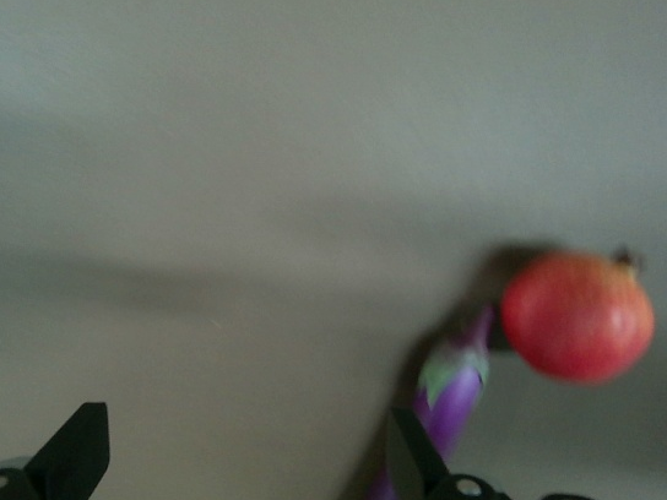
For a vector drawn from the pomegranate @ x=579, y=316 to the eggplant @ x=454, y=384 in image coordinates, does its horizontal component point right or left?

left

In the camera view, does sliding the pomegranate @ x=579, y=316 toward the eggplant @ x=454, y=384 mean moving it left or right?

left

